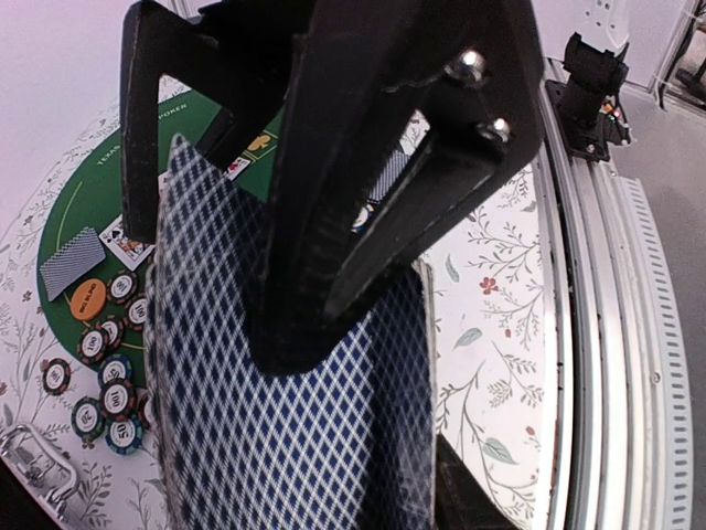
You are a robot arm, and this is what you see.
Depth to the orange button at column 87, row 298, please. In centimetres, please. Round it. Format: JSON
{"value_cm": 33}

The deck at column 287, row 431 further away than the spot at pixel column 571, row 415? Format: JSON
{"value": false}

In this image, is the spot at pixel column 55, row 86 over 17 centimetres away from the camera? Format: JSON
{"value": true}

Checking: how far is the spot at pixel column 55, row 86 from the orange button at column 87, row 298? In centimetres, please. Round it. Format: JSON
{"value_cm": 38}

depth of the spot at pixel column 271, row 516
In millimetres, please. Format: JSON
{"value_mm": 57}

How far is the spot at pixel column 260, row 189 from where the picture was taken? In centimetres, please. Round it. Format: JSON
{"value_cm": 40}

